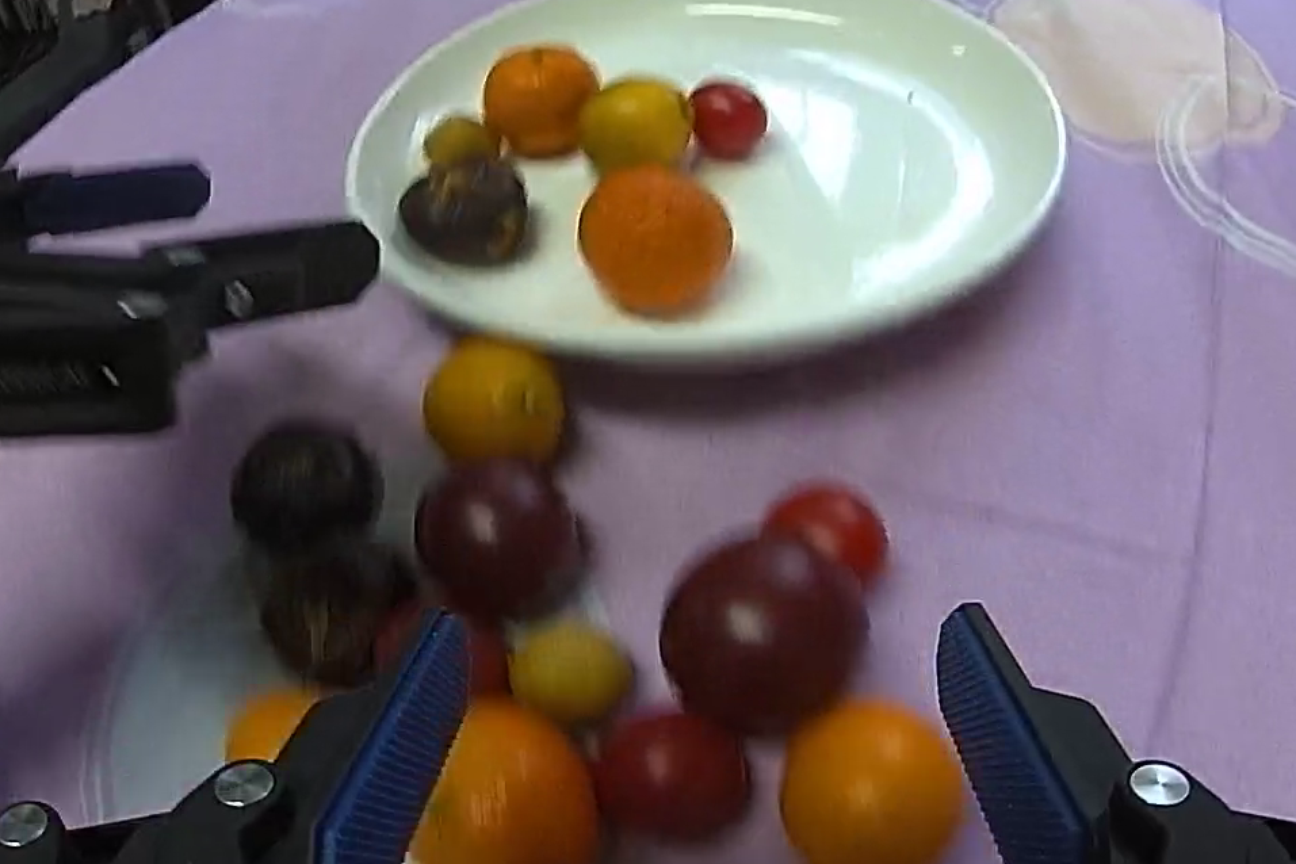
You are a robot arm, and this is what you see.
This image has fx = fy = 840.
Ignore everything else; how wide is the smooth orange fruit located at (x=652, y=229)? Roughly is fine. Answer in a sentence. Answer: Width-wise, the smooth orange fruit located at (x=652, y=229) comes in at 45 mm.
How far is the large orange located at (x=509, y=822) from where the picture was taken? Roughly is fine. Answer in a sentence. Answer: The camera is separated from the large orange located at (x=509, y=822) by 140 mm.
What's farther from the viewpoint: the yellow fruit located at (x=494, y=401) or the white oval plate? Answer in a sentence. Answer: For the yellow fruit located at (x=494, y=401) versus the white oval plate, the deeper object is the white oval plate.
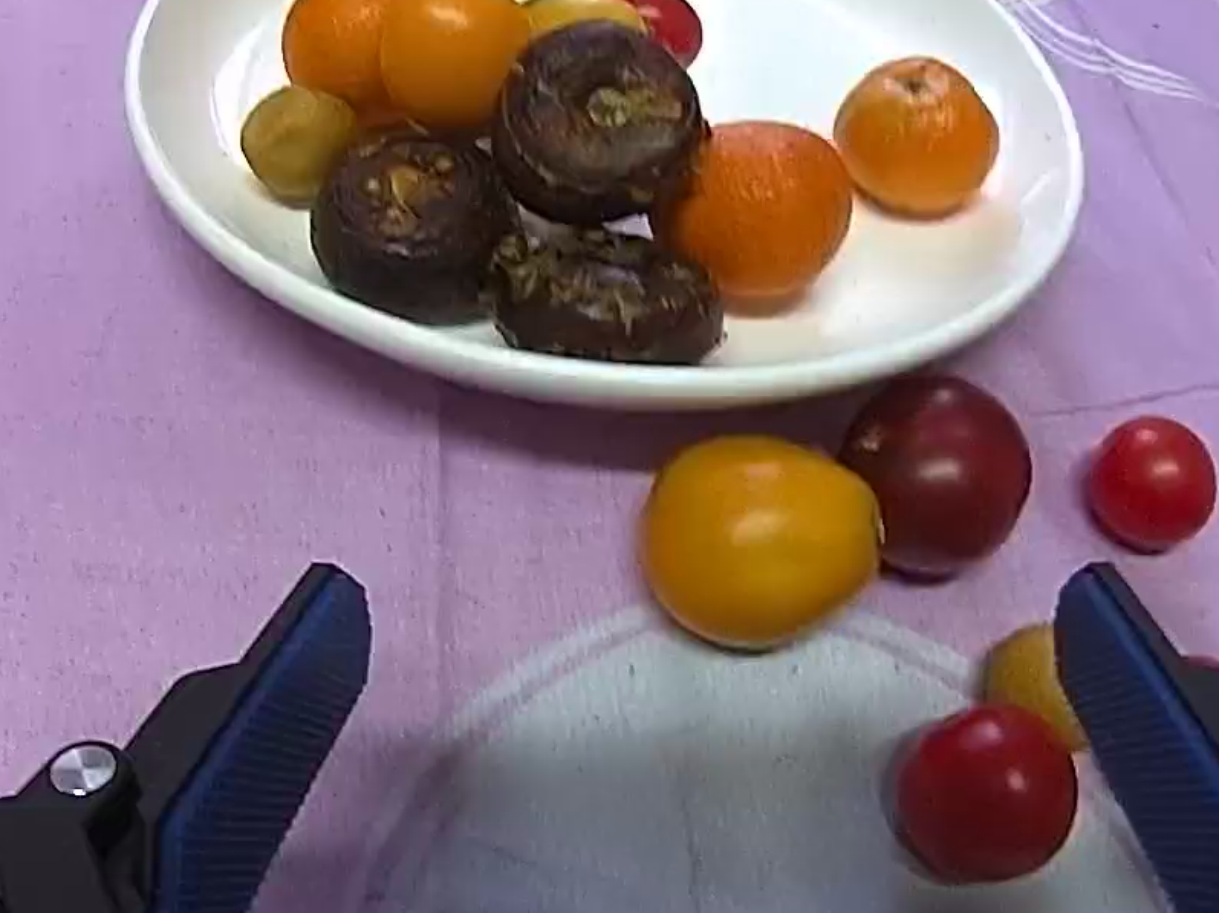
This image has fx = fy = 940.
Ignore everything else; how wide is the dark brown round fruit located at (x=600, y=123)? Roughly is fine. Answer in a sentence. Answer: Width-wise, the dark brown round fruit located at (x=600, y=123) comes in at 38 mm.
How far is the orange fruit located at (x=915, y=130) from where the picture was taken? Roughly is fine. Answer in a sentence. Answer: The camera is separated from the orange fruit located at (x=915, y=130) by 232 mm.
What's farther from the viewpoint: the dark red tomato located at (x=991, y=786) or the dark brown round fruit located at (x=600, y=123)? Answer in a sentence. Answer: For the dark red tomato located at (x=991, y=786) versus the dark brown round fruit located at (x=600, y=123), the deeper object is the dark brown round fruit.
